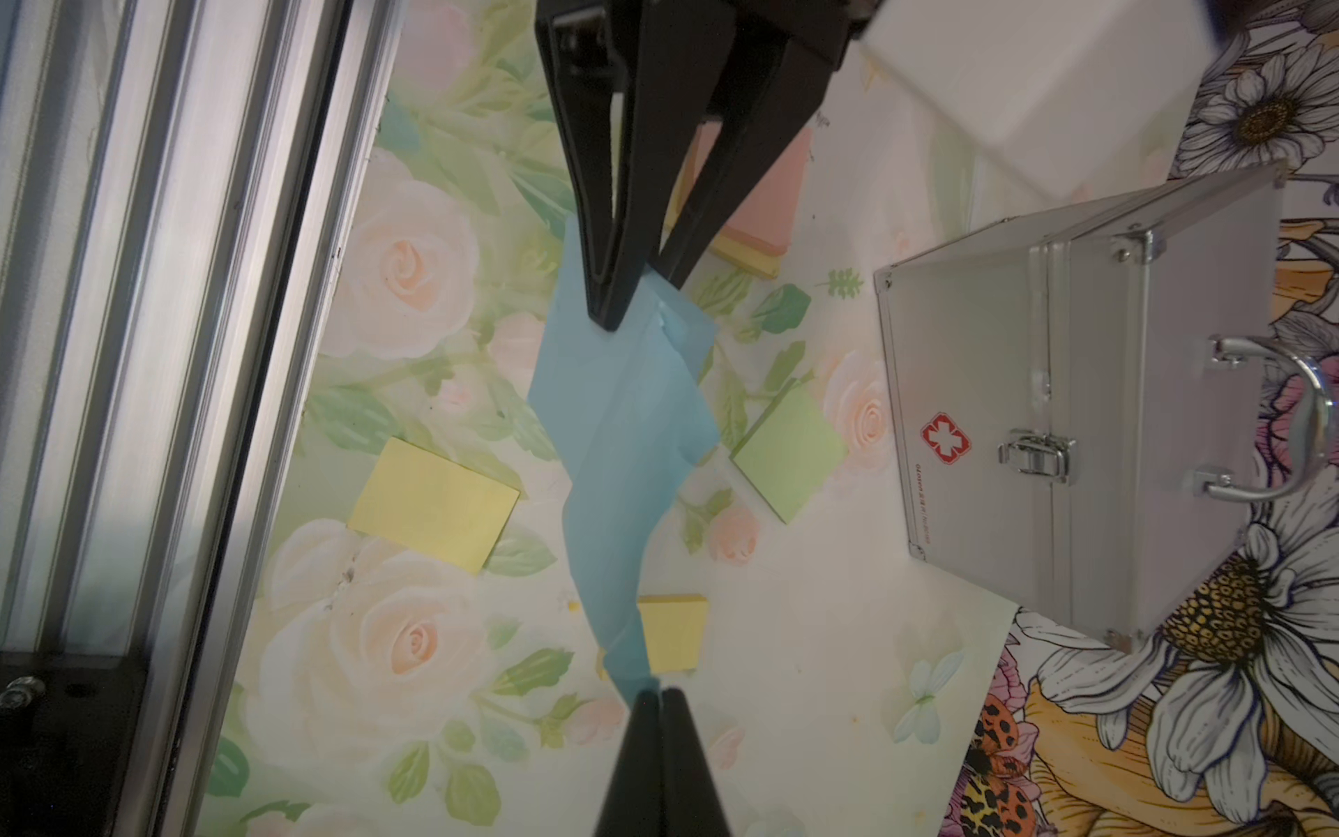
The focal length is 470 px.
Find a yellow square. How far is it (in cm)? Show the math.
Pixel: (429, 503)
Edge pixels: (415, 550), (453, 462)
Span in the image = √((453 - 415)² + (550 - 462)²) = 96 px
True span ≈ 5.3 cm
Distance = focal length × true span / span in the image = 470 × 5.3 / 96 = 25.9 cm
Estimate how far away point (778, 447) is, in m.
0.362
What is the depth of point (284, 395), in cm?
23.9
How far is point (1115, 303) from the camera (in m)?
0.251
